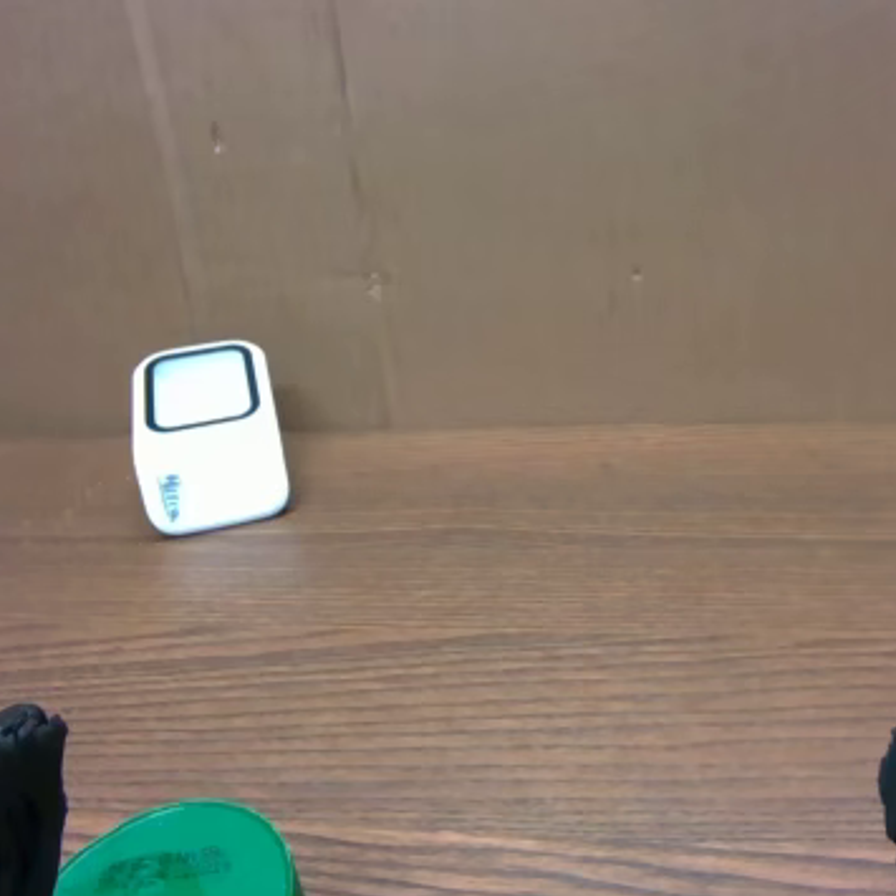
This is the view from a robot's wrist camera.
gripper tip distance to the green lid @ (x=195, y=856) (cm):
15.2
